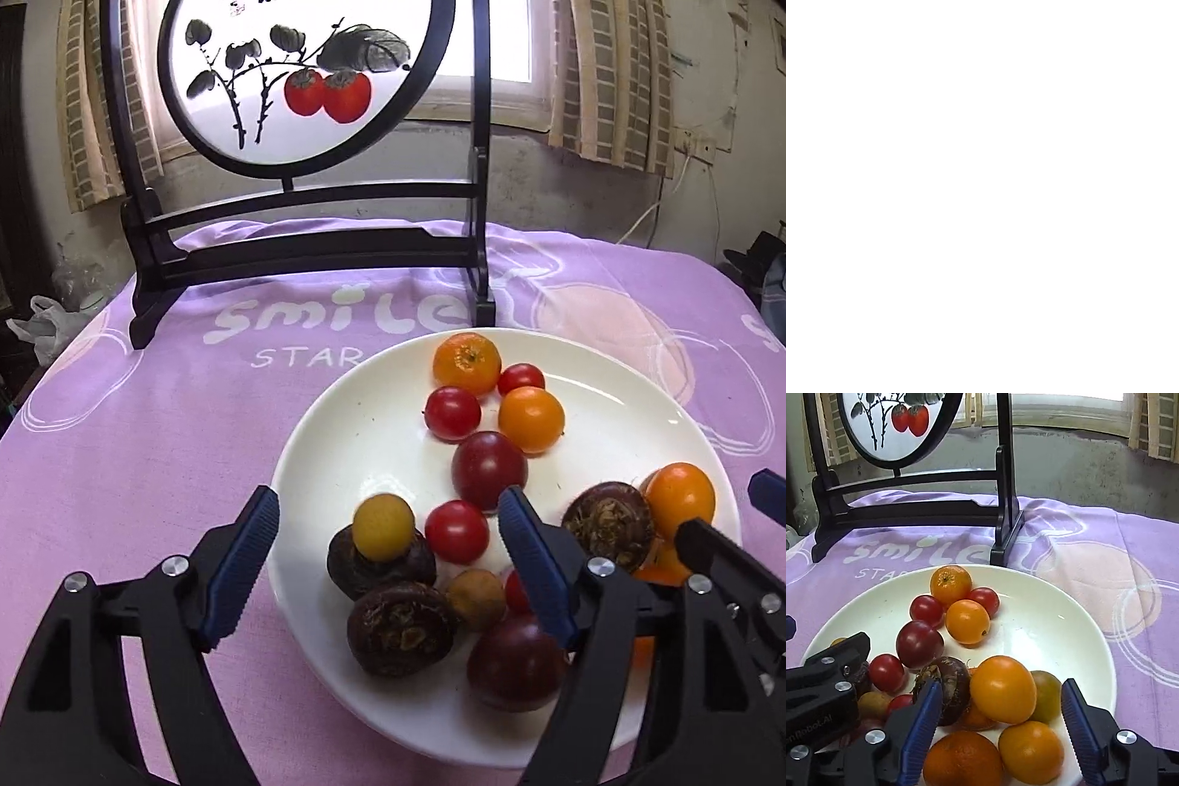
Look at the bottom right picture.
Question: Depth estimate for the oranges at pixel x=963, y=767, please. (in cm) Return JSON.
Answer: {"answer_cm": 11.7}

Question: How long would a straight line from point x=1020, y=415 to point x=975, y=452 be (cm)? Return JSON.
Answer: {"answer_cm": 21.9}

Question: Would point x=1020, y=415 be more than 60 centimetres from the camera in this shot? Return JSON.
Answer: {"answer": true}

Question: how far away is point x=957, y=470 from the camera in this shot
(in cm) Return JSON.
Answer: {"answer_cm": 35.6}

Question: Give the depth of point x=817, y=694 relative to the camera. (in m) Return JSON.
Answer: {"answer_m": 0.087}

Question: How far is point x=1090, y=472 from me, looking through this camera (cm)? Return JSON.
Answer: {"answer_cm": 84.5}

